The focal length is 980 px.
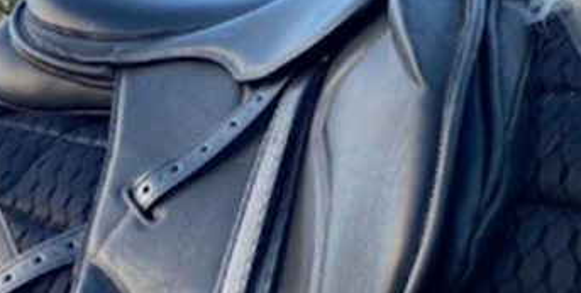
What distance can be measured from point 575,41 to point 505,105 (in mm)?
87

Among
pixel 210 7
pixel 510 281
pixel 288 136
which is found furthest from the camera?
pixel 210 7

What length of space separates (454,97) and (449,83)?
18 mm

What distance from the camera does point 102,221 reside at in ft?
2.78

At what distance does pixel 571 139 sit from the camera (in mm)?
696

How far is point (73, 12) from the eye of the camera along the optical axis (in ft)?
3.47

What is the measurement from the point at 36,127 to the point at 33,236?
16 cm

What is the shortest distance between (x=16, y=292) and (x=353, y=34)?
38cm

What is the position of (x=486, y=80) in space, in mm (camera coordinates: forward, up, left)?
(731, 49, -146)

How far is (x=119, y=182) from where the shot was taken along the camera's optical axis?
860 mm

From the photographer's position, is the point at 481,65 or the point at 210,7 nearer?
the point at 481,65

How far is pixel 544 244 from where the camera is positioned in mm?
668

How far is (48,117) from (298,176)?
0.38 metres

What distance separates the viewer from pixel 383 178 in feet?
2.30

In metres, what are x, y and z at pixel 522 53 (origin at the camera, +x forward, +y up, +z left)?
(0.77, 0.07, -0.18)

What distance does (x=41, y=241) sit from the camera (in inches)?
35.6

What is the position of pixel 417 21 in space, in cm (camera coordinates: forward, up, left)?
(75, 9, -10)

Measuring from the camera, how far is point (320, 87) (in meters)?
0.82

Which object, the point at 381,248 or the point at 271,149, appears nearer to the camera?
the point at 381,248

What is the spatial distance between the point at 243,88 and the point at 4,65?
14.5 inches

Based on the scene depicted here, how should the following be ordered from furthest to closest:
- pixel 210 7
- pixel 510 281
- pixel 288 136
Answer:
pixel 210 7, pixel 288 136, pixel 510 281

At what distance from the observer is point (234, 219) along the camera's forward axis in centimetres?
80

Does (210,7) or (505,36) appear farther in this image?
(210,7)
